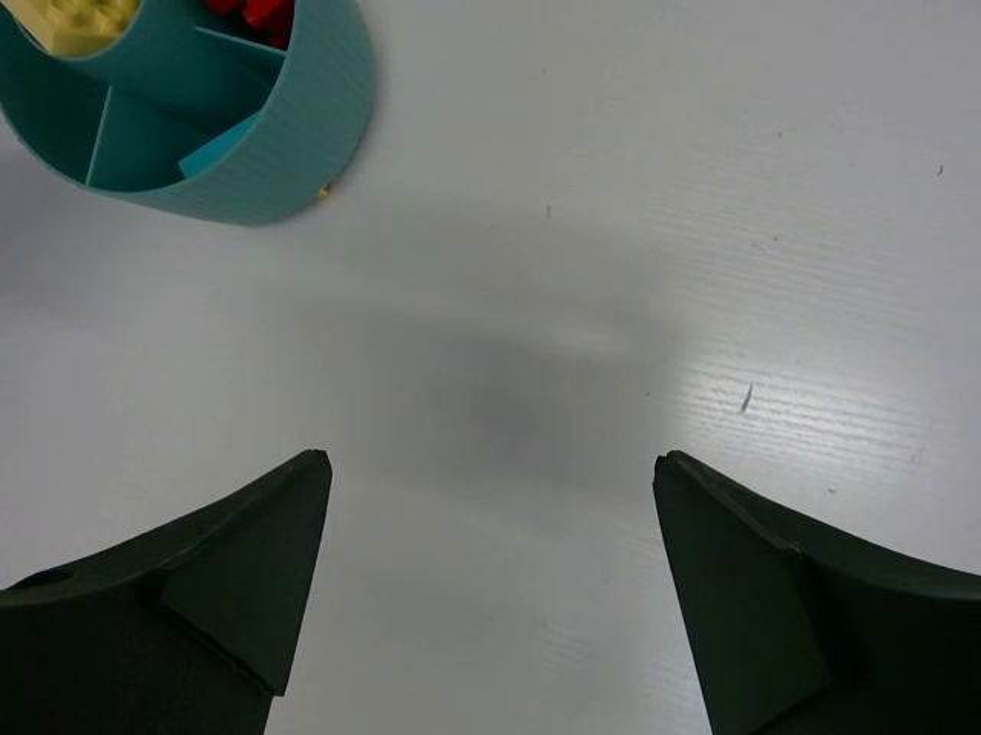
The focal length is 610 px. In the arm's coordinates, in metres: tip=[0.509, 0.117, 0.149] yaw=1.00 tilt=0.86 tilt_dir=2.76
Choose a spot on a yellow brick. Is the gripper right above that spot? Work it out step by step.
Yellow brick: pixel (66, 26)
Where the gripper would land: (561, 412)
Offset right in the picture ≈ -0.164 m
Offset up in the picture ≈ 0.147 m
Picture right, in the arm's axes = (cos(yaw), sin(yaw)) = (cos(1.00), sin(1.00)) = (0.540, 0.841)
Picture up, in the arm's axes = (-sin(yaw), cos(yaw)) = (-0.841, 0.540)
Move = offset right * picture right + offset up * picture up = -0.164 * (0.540, 0.841) + 0.147 * (-0.841, 0.540) = (-0.212, -0.059) m
Target = tip + move = (0.509, 0.117) + (-0.212, -0.059) = (0.297, 0.058) m
Length of the move = sqrt((-0.212)^2 + (-0.059)^2) = 0.220 m
Lined up (within 0.02 m)? 0.220 >= 0.02, so no
